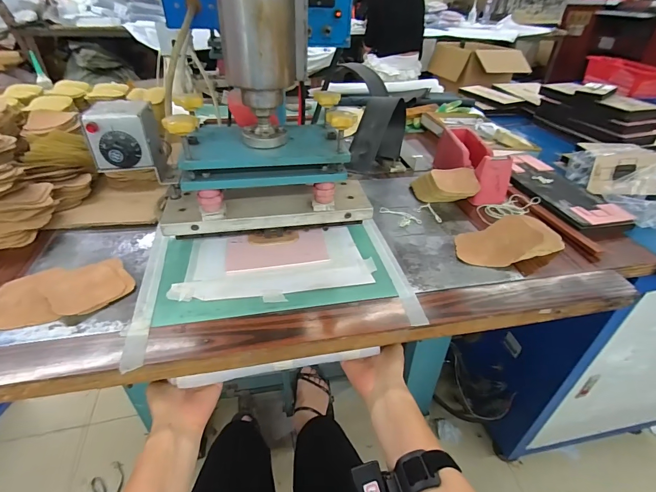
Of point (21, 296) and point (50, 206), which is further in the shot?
point (50, 206)

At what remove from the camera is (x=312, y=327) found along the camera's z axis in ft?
1.405

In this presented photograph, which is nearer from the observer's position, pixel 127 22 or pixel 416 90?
pixel 416 90

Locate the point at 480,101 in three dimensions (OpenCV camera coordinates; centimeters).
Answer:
(52.4, -49.6, 122.8)

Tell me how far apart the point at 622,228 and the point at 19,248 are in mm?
978

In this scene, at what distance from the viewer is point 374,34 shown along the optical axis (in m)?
2.242

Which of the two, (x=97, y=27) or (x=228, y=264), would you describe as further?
(x=97, y=27)

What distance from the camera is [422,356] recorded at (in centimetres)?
94.5

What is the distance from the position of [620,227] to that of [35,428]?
1.563 meters

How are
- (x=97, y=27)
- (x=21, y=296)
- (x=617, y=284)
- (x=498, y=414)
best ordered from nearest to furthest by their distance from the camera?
(x=21, y=296), (x=617, y=284), (x=498, y=414), (x=97, y=27)

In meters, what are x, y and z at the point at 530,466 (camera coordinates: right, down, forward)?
(0.592, 0.645, 1.045)

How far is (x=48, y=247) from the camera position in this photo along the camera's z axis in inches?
21.82

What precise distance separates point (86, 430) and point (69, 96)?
915 mm

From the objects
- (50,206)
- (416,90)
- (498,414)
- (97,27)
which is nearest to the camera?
(50,206)

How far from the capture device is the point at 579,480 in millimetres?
1043

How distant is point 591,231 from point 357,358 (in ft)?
1.538

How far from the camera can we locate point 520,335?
888 mm

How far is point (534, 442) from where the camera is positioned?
3.153 feet

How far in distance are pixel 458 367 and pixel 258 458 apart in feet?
2.276

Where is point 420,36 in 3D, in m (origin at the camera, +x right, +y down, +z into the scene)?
(0.588, -1.332, 2.271)

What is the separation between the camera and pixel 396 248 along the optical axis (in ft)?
1.887

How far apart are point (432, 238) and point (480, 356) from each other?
23.29 inches

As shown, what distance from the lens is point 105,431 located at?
1.050 meters
